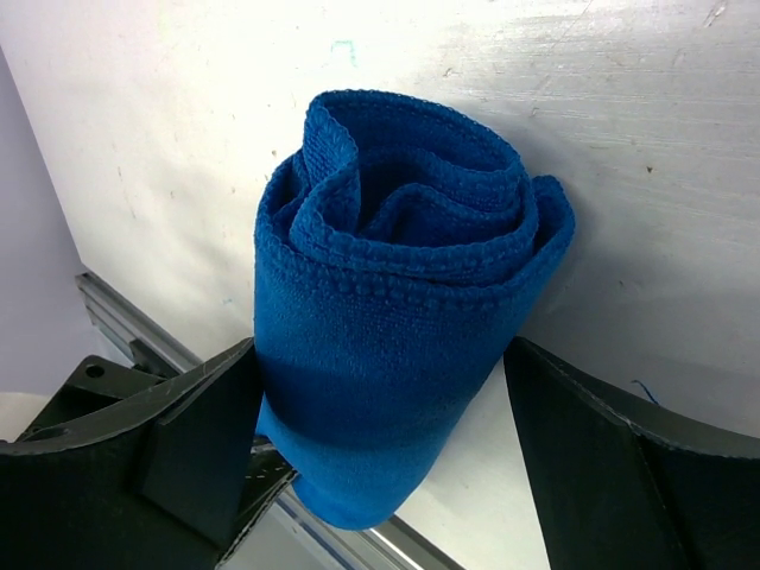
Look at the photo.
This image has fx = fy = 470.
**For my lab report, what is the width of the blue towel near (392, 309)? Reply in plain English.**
The physical width of the blue towel near (392, 309) comes out to 64 millimetres.

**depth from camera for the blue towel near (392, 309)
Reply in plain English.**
The estimated depth of the blue towel near (392, 309) from the camera is 89 millimetres.

